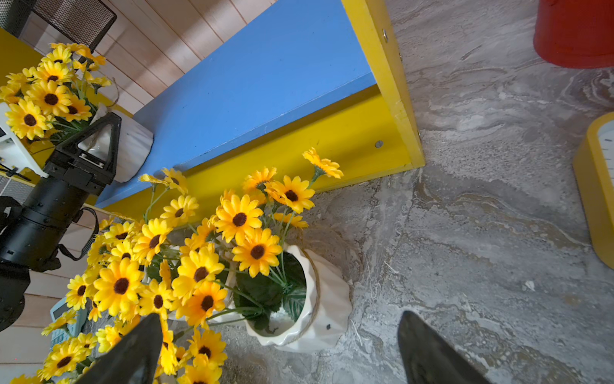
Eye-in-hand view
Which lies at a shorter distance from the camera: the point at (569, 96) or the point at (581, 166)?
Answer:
The point at (581, 166)
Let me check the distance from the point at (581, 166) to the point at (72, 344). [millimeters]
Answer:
488 mm
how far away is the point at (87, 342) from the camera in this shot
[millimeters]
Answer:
275 mm
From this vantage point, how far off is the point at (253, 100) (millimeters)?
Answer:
272 mm
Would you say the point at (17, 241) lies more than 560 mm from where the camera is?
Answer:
No
